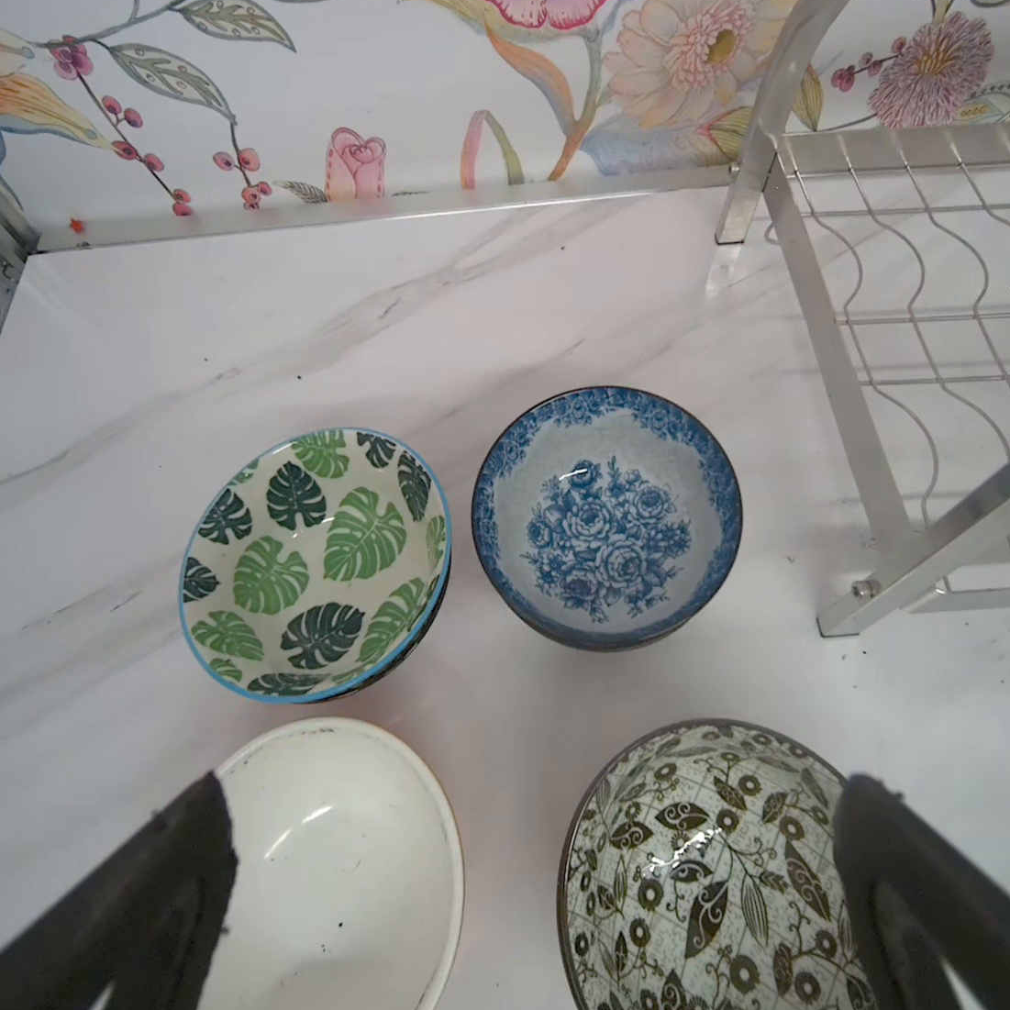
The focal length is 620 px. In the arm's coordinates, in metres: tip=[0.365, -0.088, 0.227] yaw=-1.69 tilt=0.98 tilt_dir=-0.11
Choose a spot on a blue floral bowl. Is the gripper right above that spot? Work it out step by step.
Blue floral bowl: pixel (607, 517)
Where the gripper would land: (541, 827)
Gap right in the picture ≈ 0.035 m
Gap up in the picture ≈ 0.129 m
Picture right, in the arm's axes = (cos(yaw), sin(yaw)) = (cos(-1.69), sin(-1.69)) = (-0.119, -0.993)
Picture up, in the arm's axes = (-sin(yaw), cos(yaw)) = (0.993, -0.119)
Move = gap right · picture right + gap up · picture up = 0.035 · (-0.119, -0.993) + 0.129 · (0.993, -0.119) = (0.124, -0.050) m
Target = tip + move = (0.365, -0.088) + (0.124, -0.050) = (0.489, -0.138) m
Length of the move = √(0.124² + (-0.050)²) = 0.134 m
Lined up (within 0.02 m)? 0.134 ≥ 0.02, so no
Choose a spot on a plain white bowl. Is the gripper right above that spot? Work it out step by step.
Plain white bowl: pixel (338, 946)
Where the gripper would land: (541, 827)
Gap right in the picture ≈ -0.088 m
Gap up in the picture ≈ -0.042 m
Picture right, in the arm's axes = (cos(yaw), sin(yaw)) = (cos(-1.69), sin(-1.69)) = (-0.119, -0.993)
Picture up, in the arm's axes = (-sin(yaw), cos(yaw)) = (0.993, -0.119)
Move = gap right · picture right + gap up · picture up = -0.088 · (-0.119, -0.993) + (-0.042) · (0.993, -0.119) = (-0.031, 0.092) m
Target = tip + move = (0.365, -0.088) + (-0.031, 0.092) = (0.334, 0.004) m
Length of the move = √((-0.031)² + 0.092²) = 0.097 m
Lined up (within 0.02 m)? 0.097 ≥ 0.02, so no
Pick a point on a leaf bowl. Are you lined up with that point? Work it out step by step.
Leaf bowl: pixel (314, 575)
Where the gripper would land: (541, 827)
Gap right in the picture ≈ -0.114 m
Gap up in the picture ≈ 0.104 m
Picture right, in the arm's axes = (cos(yaw), sin(yaw)) = (cos(-1.69), sin(-1.69)) = (-0.119, -0.993)
Picture up, in the arm's axes = (-sin(yaw), cos(yaw)) = (0.993, -0.119)
Move = gap right · picture right + gap up · picture up = -0.114 · (-0.119, -0.993) + 0.104 · (0.993, -0.119) = (0.117, 0.101) m
Target = tip + move = (0.365, -0.088) + (0.117, 0.101) = (0.482, 0.013) m
Length of the move = √(0.117² + 0.101²) = 0.155 m
Lined up (within 0.02 m)? 0.155 ≥ 0.02, so no
